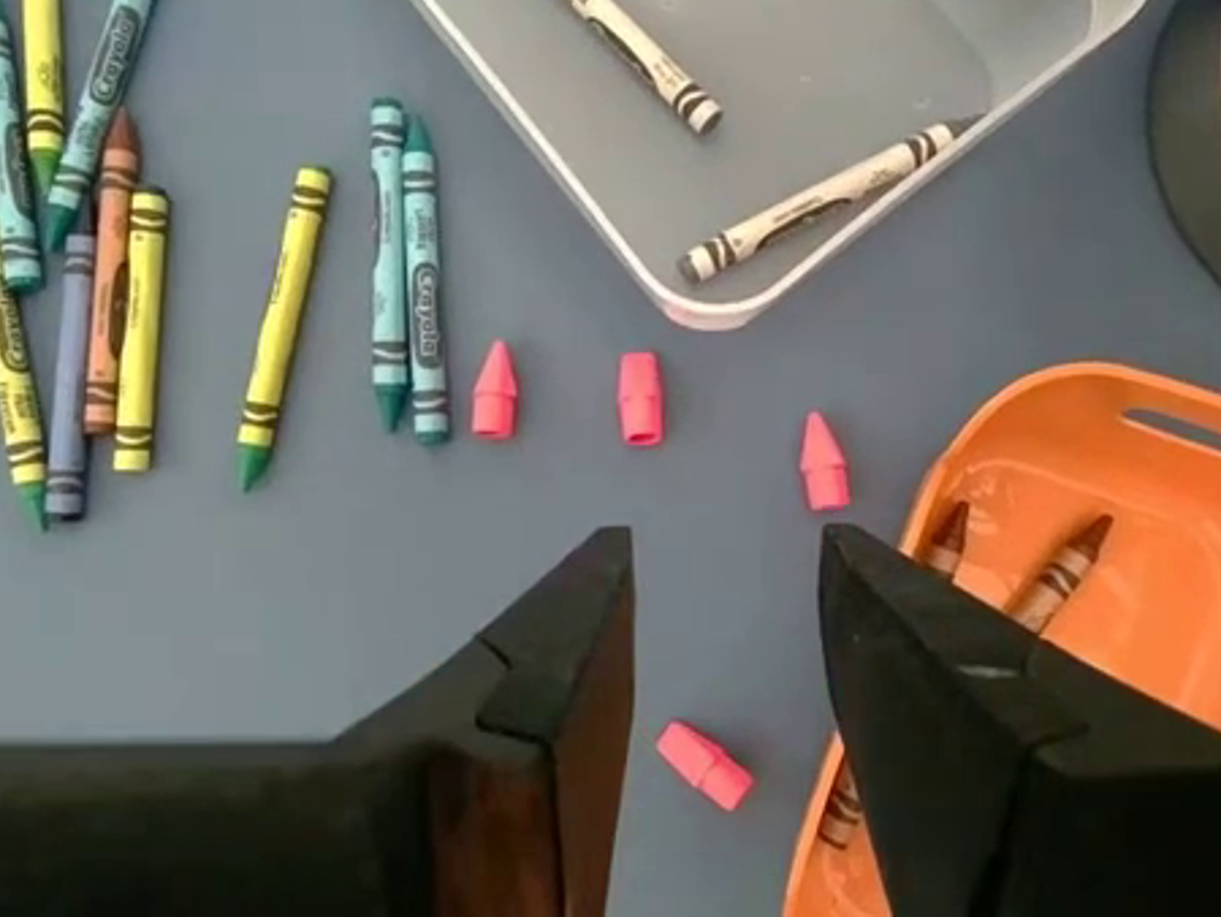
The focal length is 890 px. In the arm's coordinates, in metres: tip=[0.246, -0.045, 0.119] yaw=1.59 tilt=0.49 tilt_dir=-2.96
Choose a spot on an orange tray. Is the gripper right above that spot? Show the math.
Orange tray: pixel (1138, 617)
Where the gripper would land: (731, 549)
Gap right in the picture: about 0.103 m
Gap up in the picture: about -0.017 m
Picture right, in the arm's axes = (cos(yaw), sin(yaw)) = (cos(1.59), sin(1.59)) = (-0.019, 1.000)
Picture up, in the arm's axes = (-sin(yaw), cos(yaw)) = (-1.000, -0.019)
Move = gap right * picture right + gap up * picture up = 0.103 * (-0.019, 1.000) + (-0.017) * (-1.000, -0.019) = (0.015, 0.103) m
Target = tip + move = (0.246, -0.045) + (0.015, 0.103) = (0.261, 0.058) m
Distance to move = sqrt(0.015^2 + 0.103^2) = 0.104 m
Lined up (within 0.02 m)? 0.104 >= 0.02, so no
